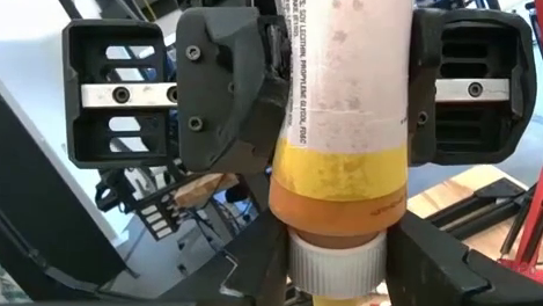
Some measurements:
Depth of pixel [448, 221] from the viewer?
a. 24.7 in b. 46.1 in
a.
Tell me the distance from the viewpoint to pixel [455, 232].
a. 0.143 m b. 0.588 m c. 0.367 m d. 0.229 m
b.
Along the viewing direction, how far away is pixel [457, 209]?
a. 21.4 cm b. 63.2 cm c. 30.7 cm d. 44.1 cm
b.
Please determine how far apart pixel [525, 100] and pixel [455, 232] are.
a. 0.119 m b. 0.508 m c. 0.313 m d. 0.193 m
b.
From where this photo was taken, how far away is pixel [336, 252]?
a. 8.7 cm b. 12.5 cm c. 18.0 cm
a.
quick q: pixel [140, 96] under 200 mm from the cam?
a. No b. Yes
b.
